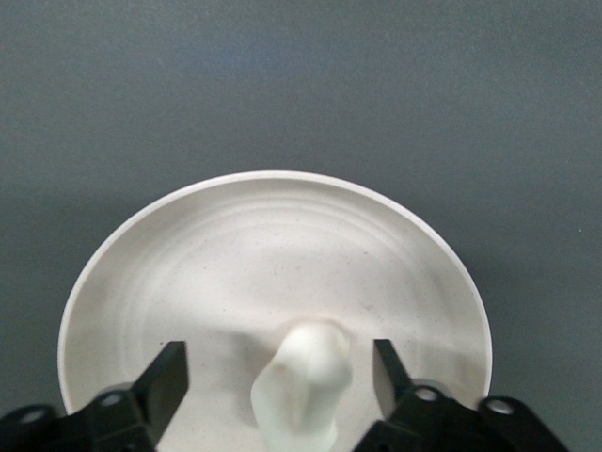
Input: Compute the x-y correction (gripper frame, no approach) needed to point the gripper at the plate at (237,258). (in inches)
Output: 0.9 left and 1.9 up
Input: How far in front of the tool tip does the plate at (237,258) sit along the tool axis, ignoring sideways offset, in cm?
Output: 1.5
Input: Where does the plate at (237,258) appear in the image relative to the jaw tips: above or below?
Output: above
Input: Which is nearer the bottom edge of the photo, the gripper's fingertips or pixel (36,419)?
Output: pixel (36,419)
